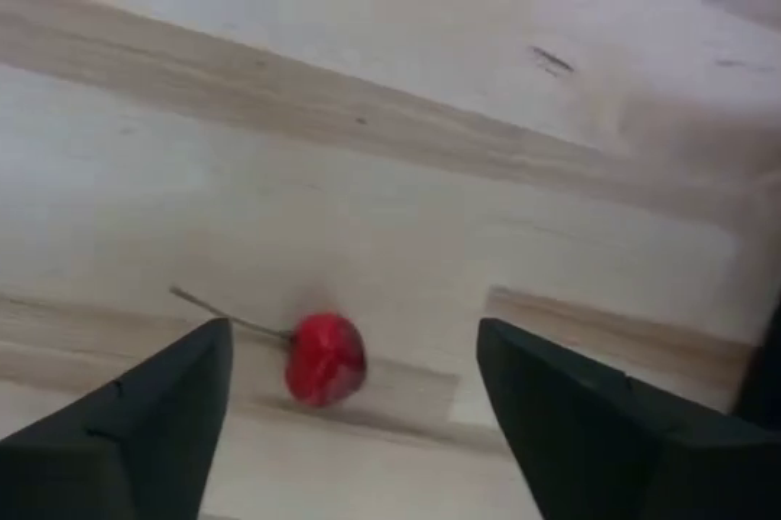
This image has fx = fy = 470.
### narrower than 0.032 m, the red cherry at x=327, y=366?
Yes

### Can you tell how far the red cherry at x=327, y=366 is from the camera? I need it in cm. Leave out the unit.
11.8

